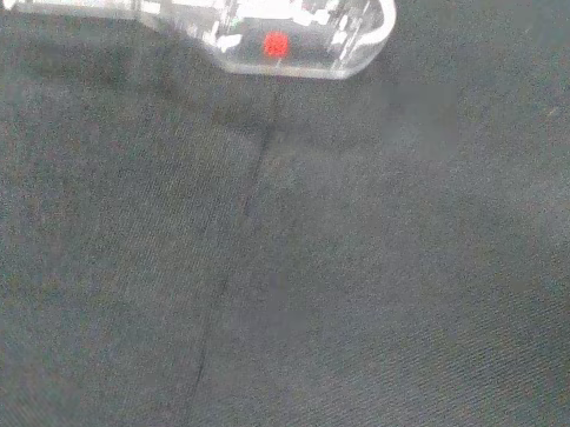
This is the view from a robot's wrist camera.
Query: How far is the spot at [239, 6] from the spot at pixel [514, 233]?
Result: 98 mm
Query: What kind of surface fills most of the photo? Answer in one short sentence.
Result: It is a dark grey or black cloth with a faint crease.
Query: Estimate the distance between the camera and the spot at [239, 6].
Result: 198 mm
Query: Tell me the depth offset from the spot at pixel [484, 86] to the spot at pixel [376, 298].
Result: -42 mm
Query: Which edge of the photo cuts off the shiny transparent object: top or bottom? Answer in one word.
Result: Top
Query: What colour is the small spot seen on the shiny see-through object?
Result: Red
